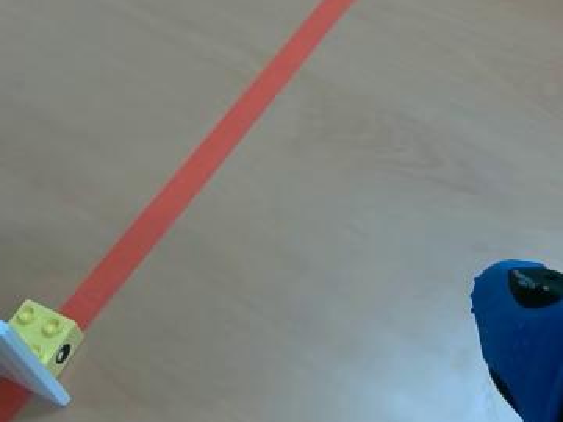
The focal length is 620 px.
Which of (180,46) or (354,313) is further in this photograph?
(180,46)

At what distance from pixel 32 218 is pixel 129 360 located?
0.113m

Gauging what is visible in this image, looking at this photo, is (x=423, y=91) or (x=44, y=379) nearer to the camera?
(x=44, y=379)

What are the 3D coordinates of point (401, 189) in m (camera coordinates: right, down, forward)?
(0.075, -0.013, 0.389)

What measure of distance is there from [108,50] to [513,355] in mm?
412

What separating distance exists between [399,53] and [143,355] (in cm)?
28.0

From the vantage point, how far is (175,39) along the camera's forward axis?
45.6cm

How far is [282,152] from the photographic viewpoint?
40.3cm

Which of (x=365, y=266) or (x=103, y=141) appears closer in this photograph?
(x=365, y=266)

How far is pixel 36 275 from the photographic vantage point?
13.79 inches

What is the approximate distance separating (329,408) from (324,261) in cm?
8.7

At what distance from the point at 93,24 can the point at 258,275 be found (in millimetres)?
241

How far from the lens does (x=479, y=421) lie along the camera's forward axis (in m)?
0.312

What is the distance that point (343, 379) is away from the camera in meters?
0.322

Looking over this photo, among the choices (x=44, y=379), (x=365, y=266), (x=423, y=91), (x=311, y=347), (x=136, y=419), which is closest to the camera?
(x=44, y=379)

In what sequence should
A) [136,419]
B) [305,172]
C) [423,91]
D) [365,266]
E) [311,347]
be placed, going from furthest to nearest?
[423,91] > [305,172] > [365,266] > [311,347] > [136,419]

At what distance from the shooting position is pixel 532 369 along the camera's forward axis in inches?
3.61

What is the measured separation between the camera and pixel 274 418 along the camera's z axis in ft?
1.017

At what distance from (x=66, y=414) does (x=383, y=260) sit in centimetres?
19.5

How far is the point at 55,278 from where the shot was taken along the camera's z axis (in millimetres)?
349

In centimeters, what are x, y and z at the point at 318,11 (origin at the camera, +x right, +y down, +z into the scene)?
(2.8, -14.9, 47.6)

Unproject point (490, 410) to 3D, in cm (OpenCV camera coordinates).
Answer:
(11.1, 10.6, 31.6)

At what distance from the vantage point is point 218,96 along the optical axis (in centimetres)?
42.7
